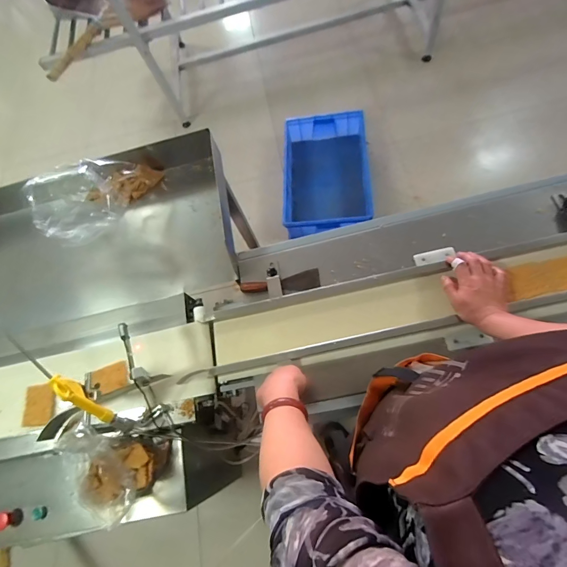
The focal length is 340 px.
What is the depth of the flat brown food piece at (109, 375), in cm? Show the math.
Endpoints: (91, 385), (128, 371)
Physical size ≈ 8.7 cm
Apparent size = √((128 - 91)² + (385 - 371)²) = 40 px
Depth = focal length · physical size / apparent size = 340 · 8.7 / 40 = 73.9 cm
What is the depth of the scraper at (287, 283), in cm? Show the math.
Endpoints: (242, 292), (319, 277)
Physical size ≈ 17.8 cm
Apparent size = √((319 - 242)² + (292 - 277)²) = 78 px
Depth = focal length · physical size / apparent size = 340 · 17.8 / 78 = 77.6 cm
